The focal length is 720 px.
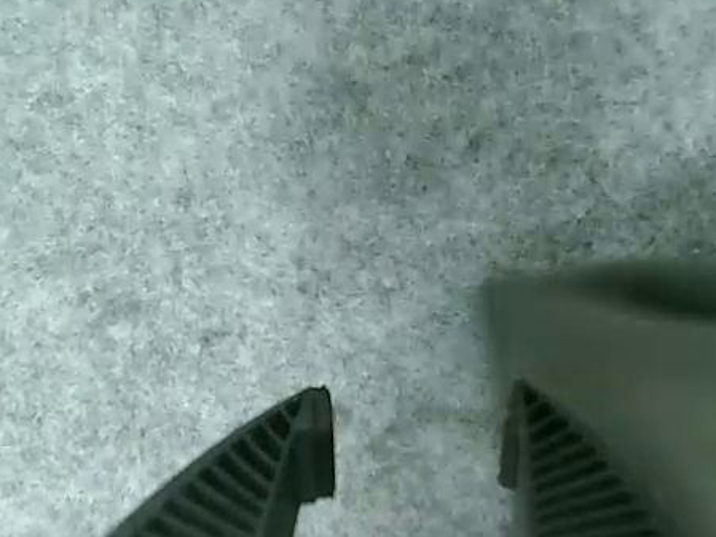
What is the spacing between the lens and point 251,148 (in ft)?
0.562

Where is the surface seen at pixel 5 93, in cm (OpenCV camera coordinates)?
(-8.2, -4.1, 17.2)

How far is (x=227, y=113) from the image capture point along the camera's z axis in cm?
17.1

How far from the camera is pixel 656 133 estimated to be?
0.168 metres

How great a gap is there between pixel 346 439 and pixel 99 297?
2.74 inches

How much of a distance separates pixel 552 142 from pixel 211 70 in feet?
0.266

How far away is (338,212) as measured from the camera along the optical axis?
0.172m

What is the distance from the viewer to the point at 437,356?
0.176 meters

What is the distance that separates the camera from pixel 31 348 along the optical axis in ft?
0.587

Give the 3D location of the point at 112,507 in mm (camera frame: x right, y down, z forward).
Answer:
(-62, 60, 183)

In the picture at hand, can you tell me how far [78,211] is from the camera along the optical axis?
0.174m

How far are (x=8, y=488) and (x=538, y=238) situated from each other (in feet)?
0.478

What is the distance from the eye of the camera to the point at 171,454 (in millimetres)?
181

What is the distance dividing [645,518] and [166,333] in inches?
4.81

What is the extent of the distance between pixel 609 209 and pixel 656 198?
11 millimetres

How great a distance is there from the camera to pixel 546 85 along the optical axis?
167 mm

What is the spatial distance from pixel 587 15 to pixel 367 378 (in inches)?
3.91

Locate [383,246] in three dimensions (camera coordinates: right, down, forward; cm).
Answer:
(0.6, -0.5, 17.3)
